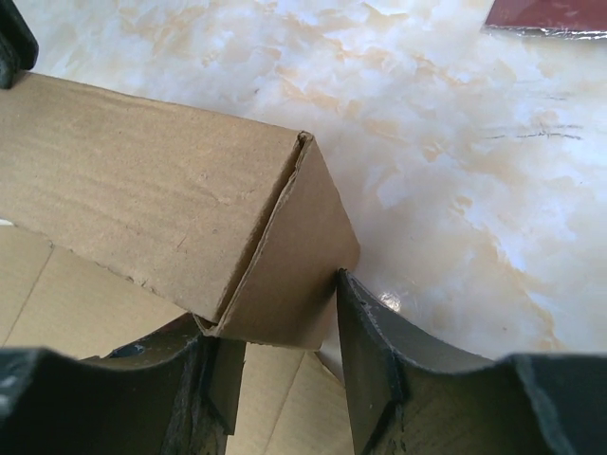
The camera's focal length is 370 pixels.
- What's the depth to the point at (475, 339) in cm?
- That's 14.6 cm.
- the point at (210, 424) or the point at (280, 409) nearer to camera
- The point at (210, 424) is nearer the lens.
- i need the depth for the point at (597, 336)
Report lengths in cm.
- Roughly 13.5 cm from the viewpoint.
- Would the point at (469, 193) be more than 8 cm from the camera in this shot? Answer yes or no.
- yes
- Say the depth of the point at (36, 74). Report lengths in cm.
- 12.9 cm.
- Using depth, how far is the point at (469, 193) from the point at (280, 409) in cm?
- It comes to 12.5 cm.
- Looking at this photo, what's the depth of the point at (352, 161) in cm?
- That's 18.2 cm.
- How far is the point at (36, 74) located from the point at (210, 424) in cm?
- About 13.2 cm.
